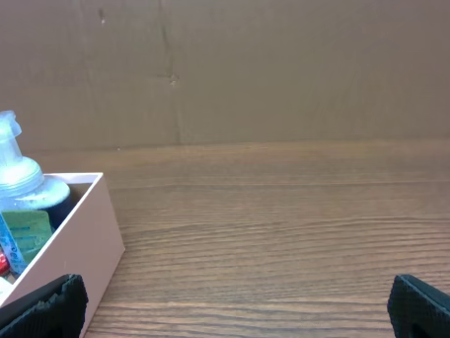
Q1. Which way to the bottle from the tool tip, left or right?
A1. Left

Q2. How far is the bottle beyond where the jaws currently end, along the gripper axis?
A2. 17.7 centimetres

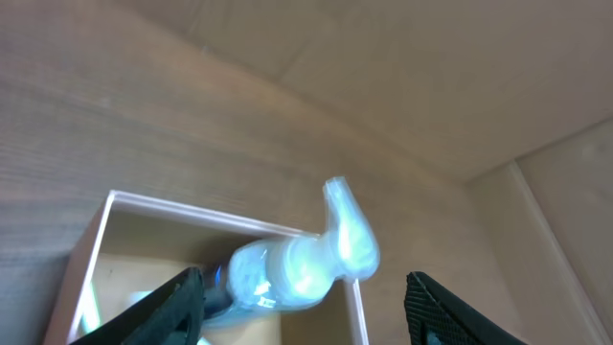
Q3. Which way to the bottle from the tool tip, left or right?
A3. Left

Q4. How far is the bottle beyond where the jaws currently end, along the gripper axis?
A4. 7.1 centimetres

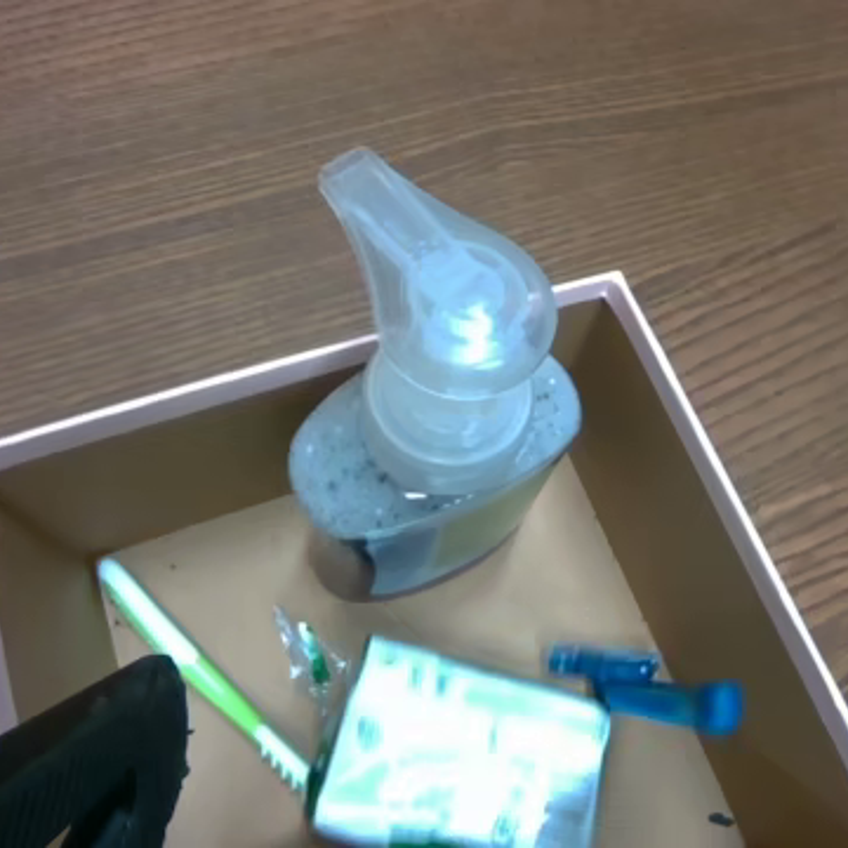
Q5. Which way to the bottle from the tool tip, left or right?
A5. Left

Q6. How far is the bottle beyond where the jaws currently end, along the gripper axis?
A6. 8.4 centimetres

